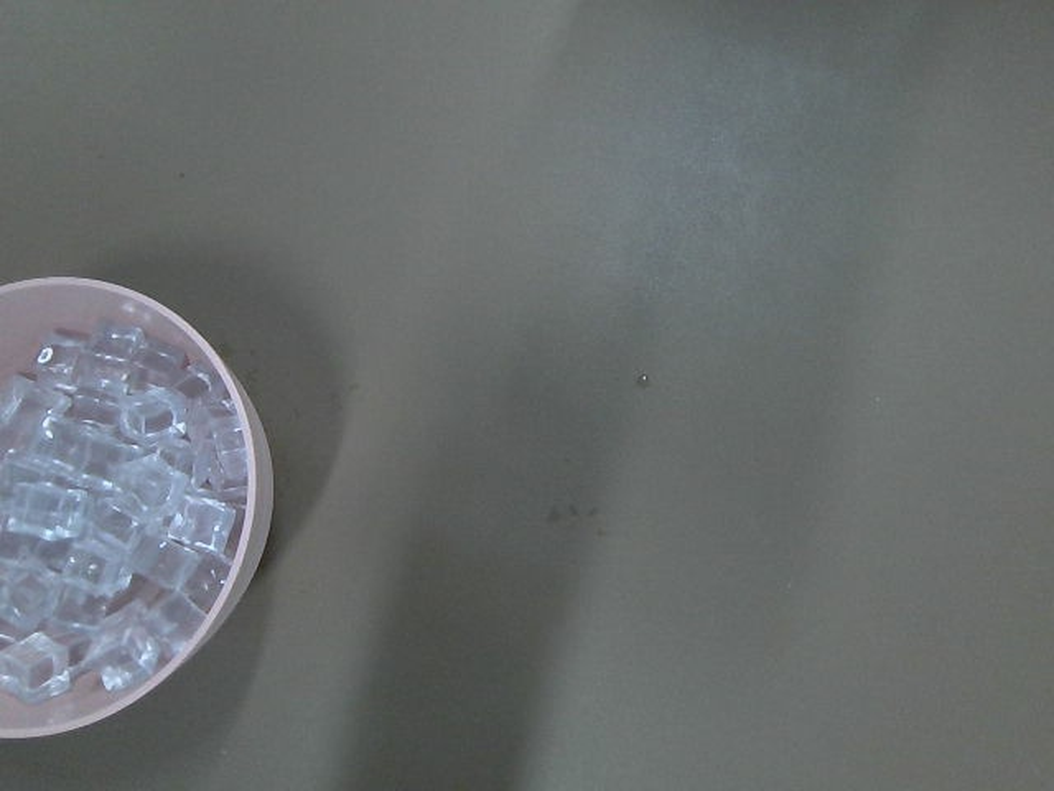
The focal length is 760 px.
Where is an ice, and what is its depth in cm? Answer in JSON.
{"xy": [35, 663], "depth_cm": 34.9}
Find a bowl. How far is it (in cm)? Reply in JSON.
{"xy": [71, 304], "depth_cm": 36.6}
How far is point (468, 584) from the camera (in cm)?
40.8
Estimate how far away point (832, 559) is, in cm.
39.8
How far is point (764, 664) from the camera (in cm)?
39.1
